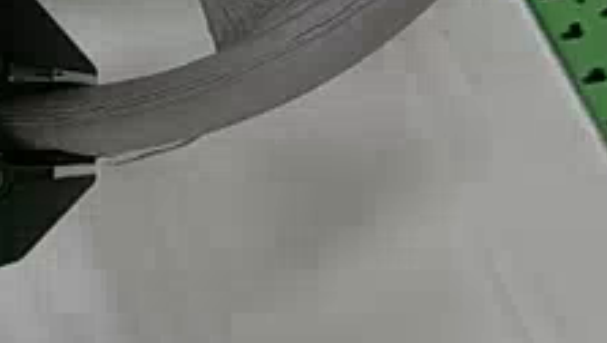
measured depth of the surface at 581,235 ... 51.6 centimeters
the surface at 575,126 camera range ... 56.1 centimeters
3D dist the surface at 575,126 to the surface at 344,341 ... 33.6 centimeters
the surface at 172,178 depth from viewpoint ... 36.2 centimeters
